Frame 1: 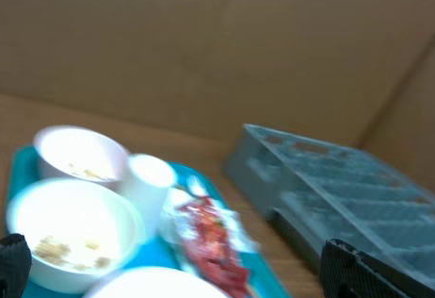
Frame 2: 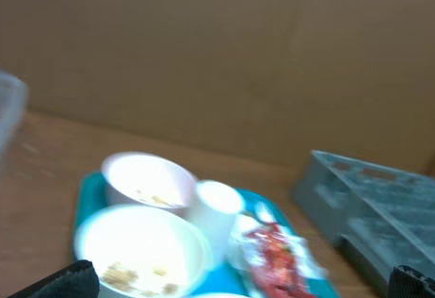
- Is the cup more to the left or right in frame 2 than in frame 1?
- right
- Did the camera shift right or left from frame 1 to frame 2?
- left
